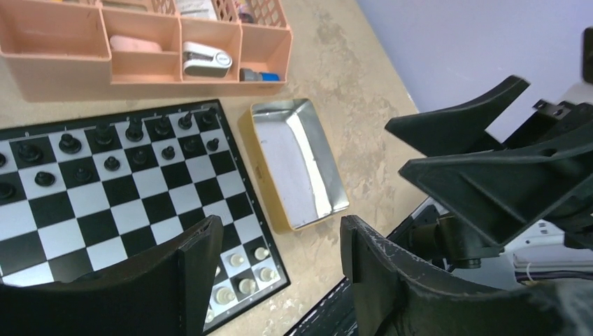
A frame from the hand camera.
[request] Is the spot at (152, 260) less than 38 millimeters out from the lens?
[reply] No
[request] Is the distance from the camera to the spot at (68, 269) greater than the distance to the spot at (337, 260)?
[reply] No
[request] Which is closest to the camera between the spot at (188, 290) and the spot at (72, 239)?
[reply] The spot at (188, 290)
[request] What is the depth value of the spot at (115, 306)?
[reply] Around 60 millimeters
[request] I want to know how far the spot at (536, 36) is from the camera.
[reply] Around 538 millimeters
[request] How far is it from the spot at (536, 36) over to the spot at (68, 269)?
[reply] Around 779 millimeters
